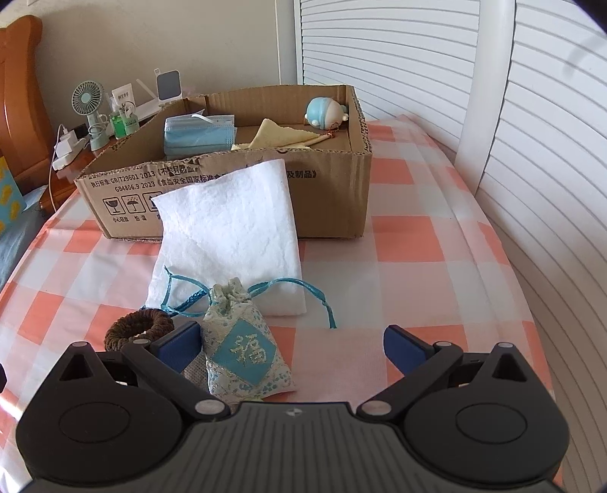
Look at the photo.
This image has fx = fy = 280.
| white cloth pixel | (231, 231) |
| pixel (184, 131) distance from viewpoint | 284 millimetres |
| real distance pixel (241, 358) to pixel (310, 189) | 117 millimetres |
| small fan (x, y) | (88, 99) |
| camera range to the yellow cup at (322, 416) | No yellow cup visible |
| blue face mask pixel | (199, 131) |
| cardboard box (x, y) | (334, 190) |
